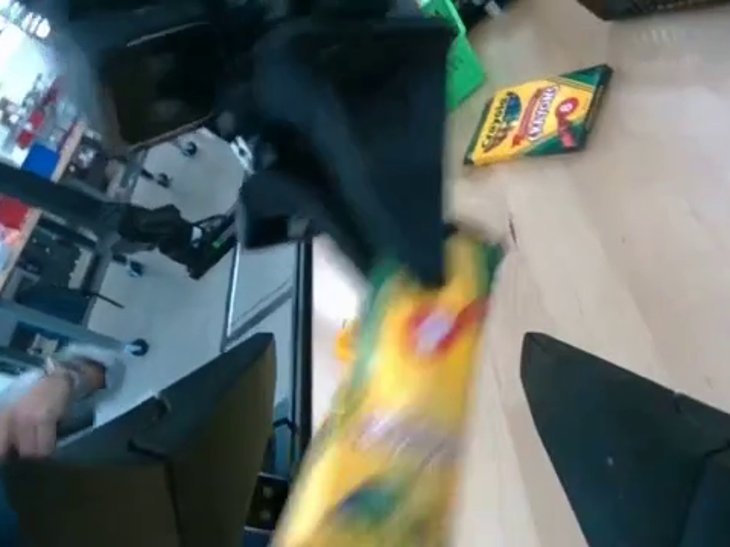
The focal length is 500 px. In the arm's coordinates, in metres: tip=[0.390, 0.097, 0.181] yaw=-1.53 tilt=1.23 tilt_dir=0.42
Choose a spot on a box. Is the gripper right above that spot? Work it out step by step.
Box: at (391, 411)
Where the gripper would land: (711, 514)
Offset right in the picture ≈ -0.017 m
Offset up in the picture ≈ -0.003 m
Picture right, in the arm's axes = (cos(yaw), sin(yaw)) = (cos(-1.53), sin(-1.53)) = (0.041, -0.999)
Picture up, in the arm's axes = (-sin(yaw), cos(yaw)) = (0.999, 0.041)
Move = offset right * picture right + offset up * picture up = -0.017 * (0.041, -0.999) + (-0.003) * (0.999, 0.041) = (-0.004, 0.017) m
Goal = tip + move = (0.390, 0.097) + (-0.004, 0.017) = (0.386, 0.114) m
Length of the move = sqrt((-0.004)^2 + 0.017^2) = 0.017 m
Lined up (within 0.02 m)? 0.017 < 0.02, so yes
